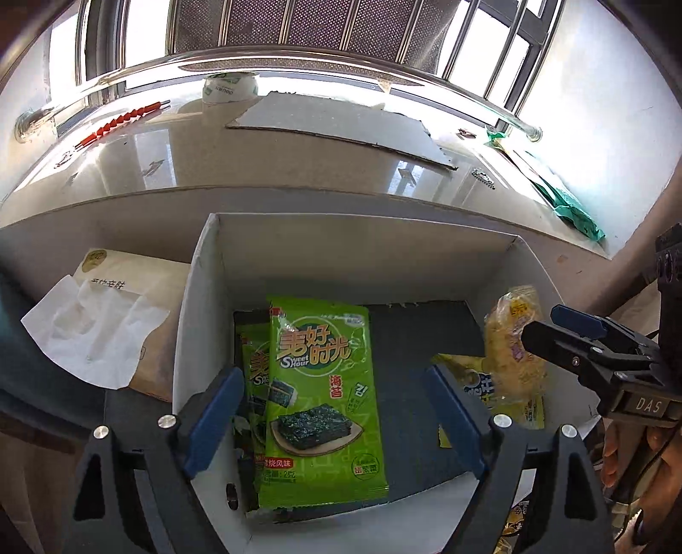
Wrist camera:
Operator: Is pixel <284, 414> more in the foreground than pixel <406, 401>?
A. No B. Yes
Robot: B
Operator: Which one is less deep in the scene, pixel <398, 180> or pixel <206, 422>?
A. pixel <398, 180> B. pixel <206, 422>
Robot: B
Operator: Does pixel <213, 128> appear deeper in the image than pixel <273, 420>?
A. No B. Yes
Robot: B
